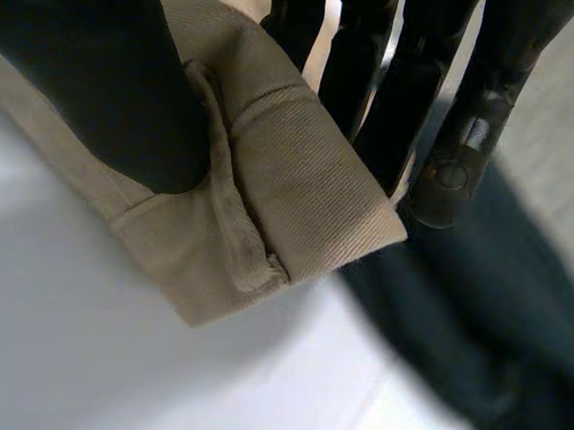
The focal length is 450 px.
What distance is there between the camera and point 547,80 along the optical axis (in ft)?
1.76

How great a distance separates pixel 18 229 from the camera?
13.8 cm

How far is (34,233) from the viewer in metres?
0.14

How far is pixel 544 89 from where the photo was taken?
0.54 metres

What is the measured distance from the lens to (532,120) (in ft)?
1.82

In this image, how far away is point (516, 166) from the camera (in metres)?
0.58
